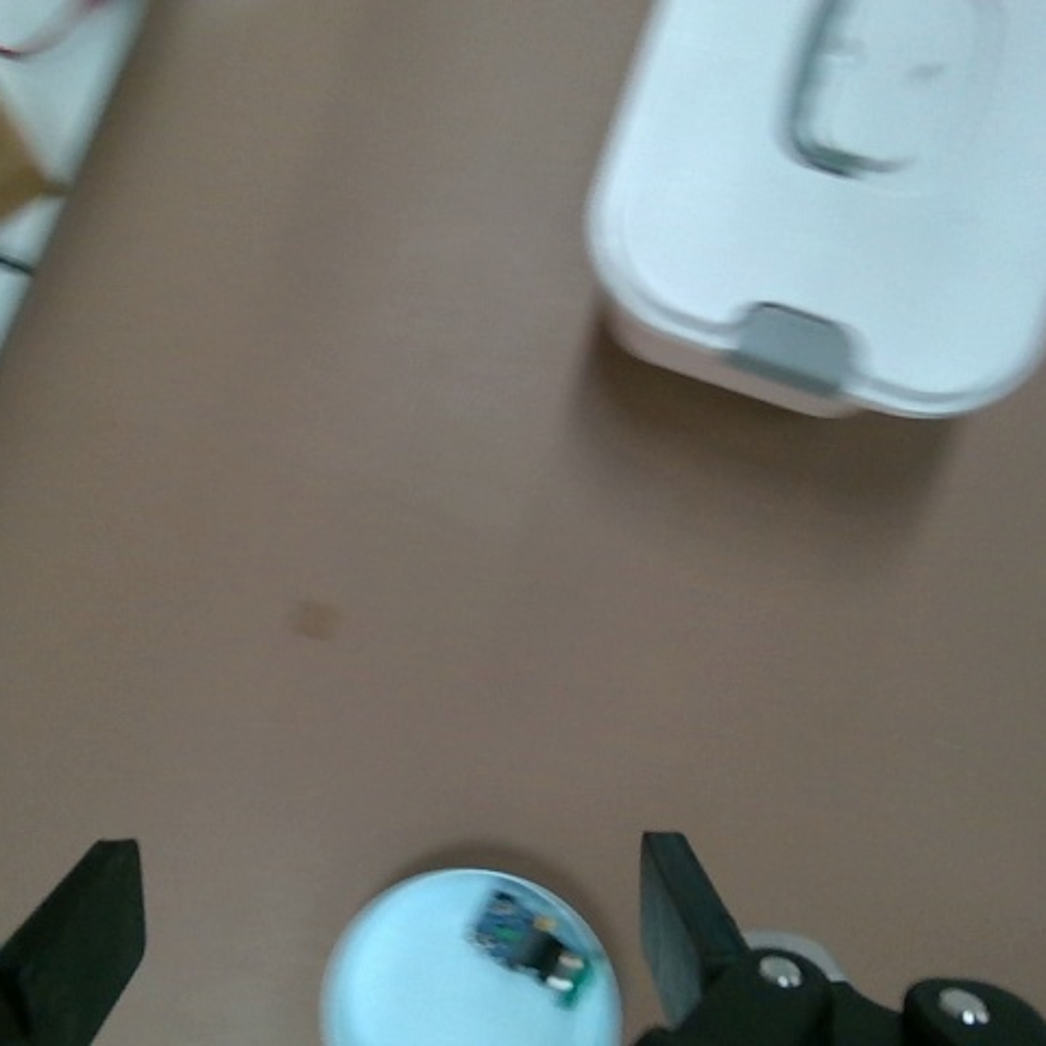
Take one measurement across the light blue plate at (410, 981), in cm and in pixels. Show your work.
Actual span: about 17.5 cm
Edge pixels: (332, 957), (604, 957)
Apparent span = 604 - 332 = 272 px
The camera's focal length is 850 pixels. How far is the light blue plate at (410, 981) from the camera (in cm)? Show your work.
Distance = focal length * actual span / apparent span = 850 * 17.5 / 272 = 54.7 cm
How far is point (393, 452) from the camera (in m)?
0.587
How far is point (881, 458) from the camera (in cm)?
57.1
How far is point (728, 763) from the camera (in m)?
0.560
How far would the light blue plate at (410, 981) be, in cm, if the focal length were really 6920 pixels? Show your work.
Distance = focal length * actual span / apparent span = 6920 * 17.5 / 272 = 445.2 cm
